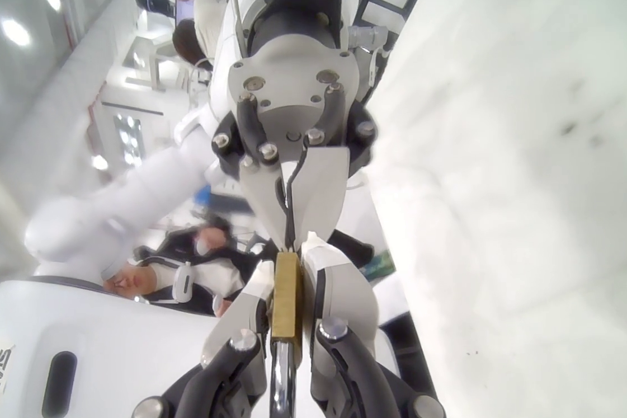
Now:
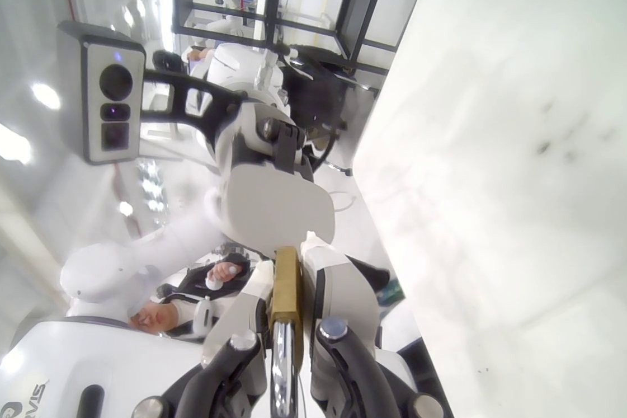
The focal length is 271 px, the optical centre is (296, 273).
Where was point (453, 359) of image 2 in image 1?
[442, 339]
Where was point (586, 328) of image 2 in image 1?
[587, 319]
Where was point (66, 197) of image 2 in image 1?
[35, 145]
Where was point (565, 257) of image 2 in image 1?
[575, 246]
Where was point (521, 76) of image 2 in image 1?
[552, 49]
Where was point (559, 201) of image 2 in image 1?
[577, 187]
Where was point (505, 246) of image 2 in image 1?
[512, 230]
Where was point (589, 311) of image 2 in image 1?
[592, 303]
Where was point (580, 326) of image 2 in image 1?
[581, 317]
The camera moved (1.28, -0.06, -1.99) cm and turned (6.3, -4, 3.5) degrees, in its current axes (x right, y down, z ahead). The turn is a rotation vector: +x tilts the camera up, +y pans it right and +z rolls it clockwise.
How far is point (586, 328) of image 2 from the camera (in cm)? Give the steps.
In image 1: (587, 319)
Lens distortion: too large to triangulate
Estimated depth ~ 17.9 cm
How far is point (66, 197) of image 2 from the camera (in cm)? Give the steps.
In image 1: (35, 145)
Lens distortion: too large to triangulate
Estimated depth ~ 388.8 cm
